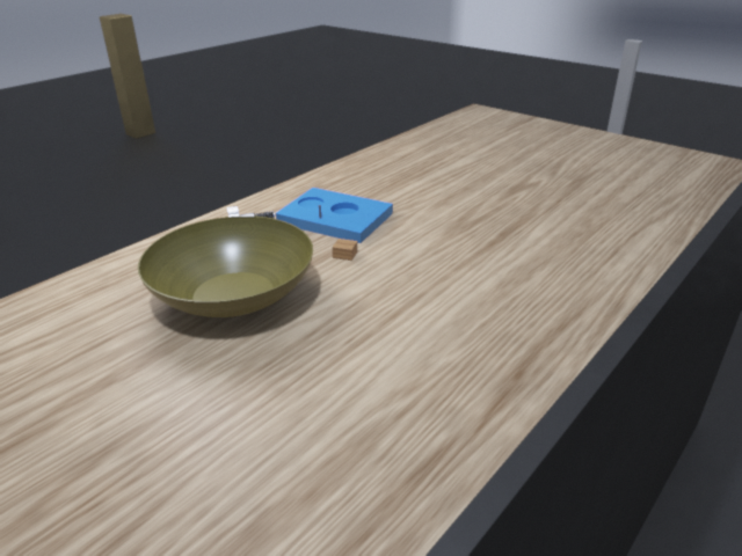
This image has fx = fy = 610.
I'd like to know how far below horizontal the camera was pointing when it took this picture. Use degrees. 32
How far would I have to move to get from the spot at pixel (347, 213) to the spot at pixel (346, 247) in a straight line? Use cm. 14.2
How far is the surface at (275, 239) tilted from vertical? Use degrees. 39
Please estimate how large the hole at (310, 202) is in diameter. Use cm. 4.6
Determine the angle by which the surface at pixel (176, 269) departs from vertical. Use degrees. 49
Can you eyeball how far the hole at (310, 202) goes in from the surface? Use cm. 0.6
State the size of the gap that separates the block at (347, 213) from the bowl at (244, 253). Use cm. 10.8
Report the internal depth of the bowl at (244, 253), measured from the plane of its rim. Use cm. 6.4
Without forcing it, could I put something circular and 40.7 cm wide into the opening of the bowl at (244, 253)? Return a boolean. False
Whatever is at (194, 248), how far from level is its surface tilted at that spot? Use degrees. 48
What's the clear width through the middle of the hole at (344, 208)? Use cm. 4.9
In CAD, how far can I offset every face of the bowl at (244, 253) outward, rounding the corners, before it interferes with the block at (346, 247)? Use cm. 6.8
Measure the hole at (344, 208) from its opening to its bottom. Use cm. 1.2
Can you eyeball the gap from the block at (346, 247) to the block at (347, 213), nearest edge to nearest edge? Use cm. 2.8
